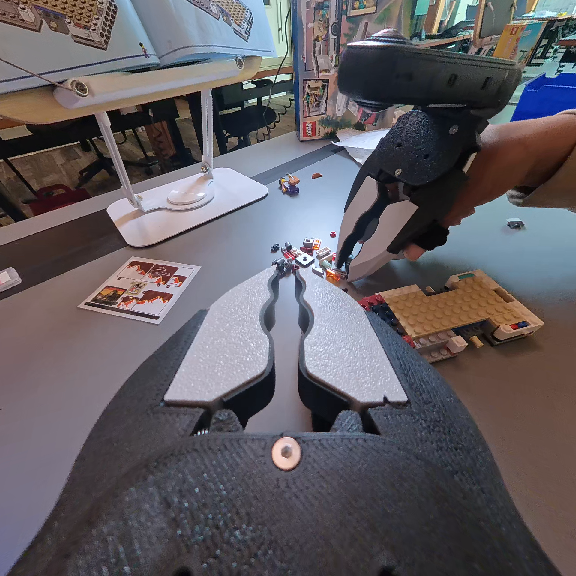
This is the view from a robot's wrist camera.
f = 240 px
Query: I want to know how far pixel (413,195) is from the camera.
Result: It's 19.1 centimeters away.
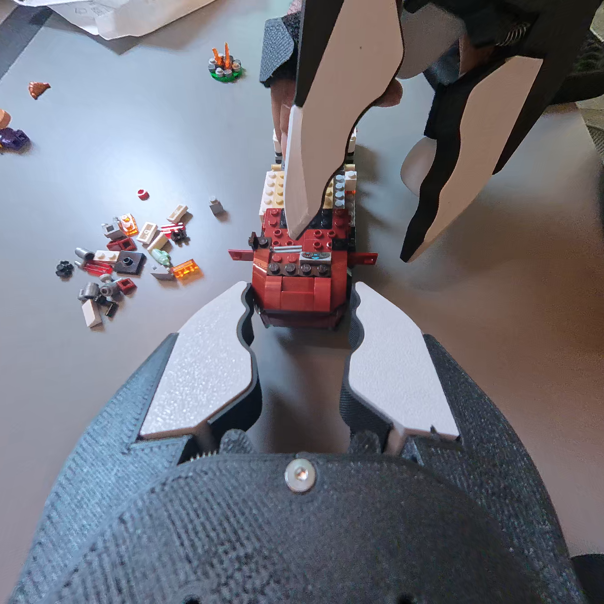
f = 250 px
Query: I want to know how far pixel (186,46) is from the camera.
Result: It's 27.5 centimeters away.
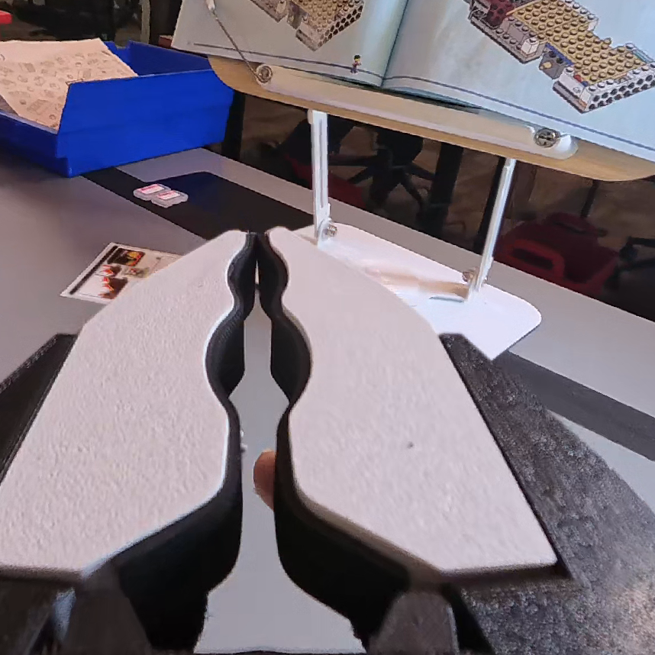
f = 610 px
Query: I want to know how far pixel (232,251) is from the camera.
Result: It's 11.5 centimeters away.
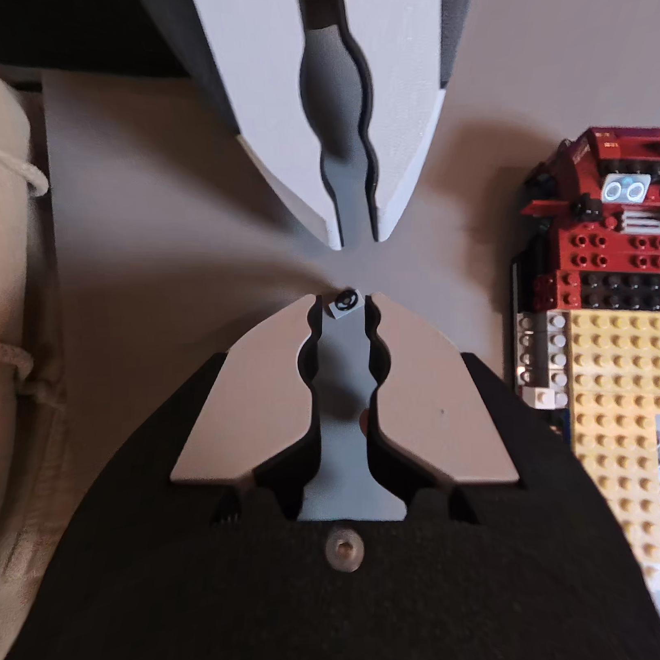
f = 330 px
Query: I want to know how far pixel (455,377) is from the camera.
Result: It's 8.5 centimeters away.
